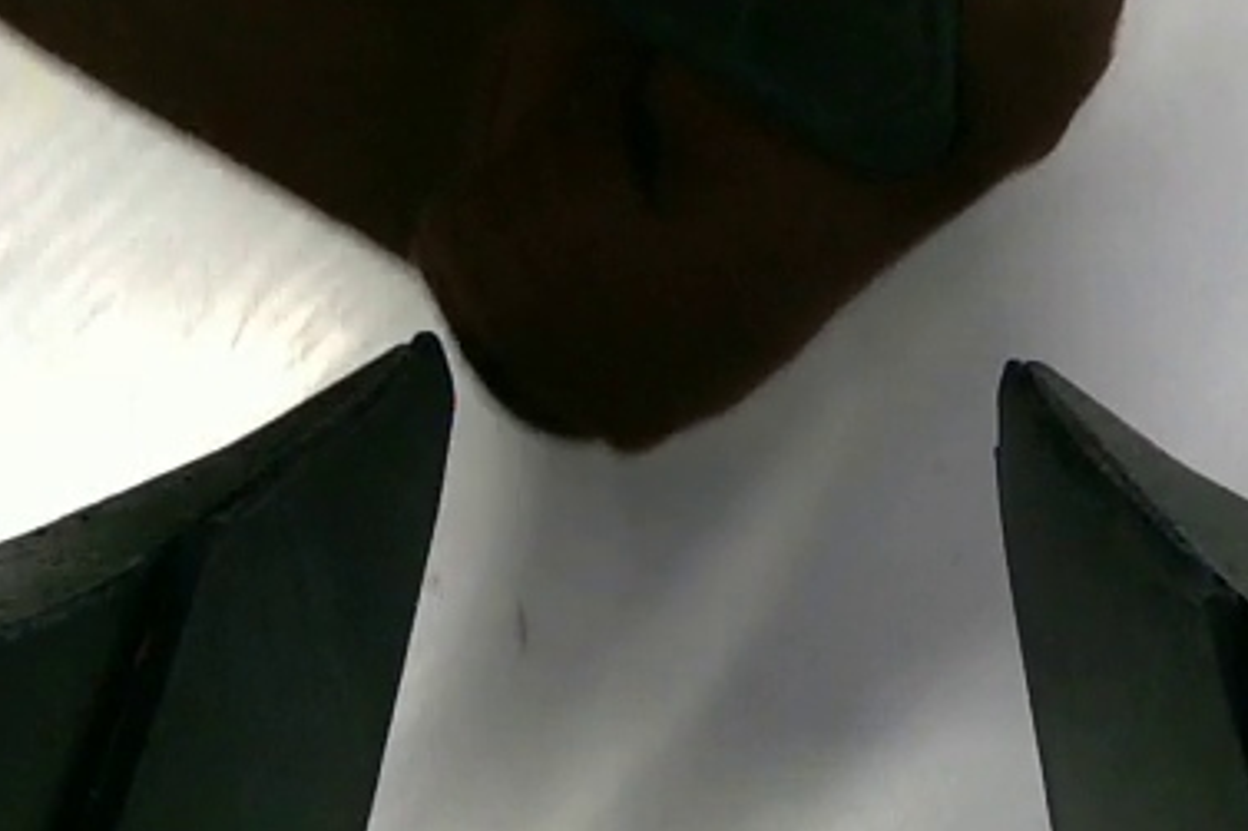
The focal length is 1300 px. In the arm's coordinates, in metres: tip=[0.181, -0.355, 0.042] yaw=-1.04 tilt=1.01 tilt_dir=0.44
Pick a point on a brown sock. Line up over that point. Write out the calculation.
Brown sock: at (627, 246)
Spot straight below the gripper: (704, 385)
Offset right in the image ≈ -0.010 m
Offset up in the image ≈ 0.018 m
Image right, in the arm's axes = (cos(yaw), sin(yaw)) = (cos(-1.04), sin(-1.04)) = (0.506, -0.862)
Image up, in the arm's axes = (-sin(yaw), cos(yaw)) = (0.862, 0.506)
Move = offset right · image right + offset up · image up = -0.010 · (0.506, -0.862) + 0.018 · (0.862, 0.506) = (0.010, 0.018) m
Goal = tip + move = (0.181, -0.355) + (0.010, 0.018) = (0.191, -0.337) m
Length of the move = √(0.010² + 0.018²) = 0.021 m
Lined up before moving (within 0.02 m)? 0.021 ≥ 0.02, so no
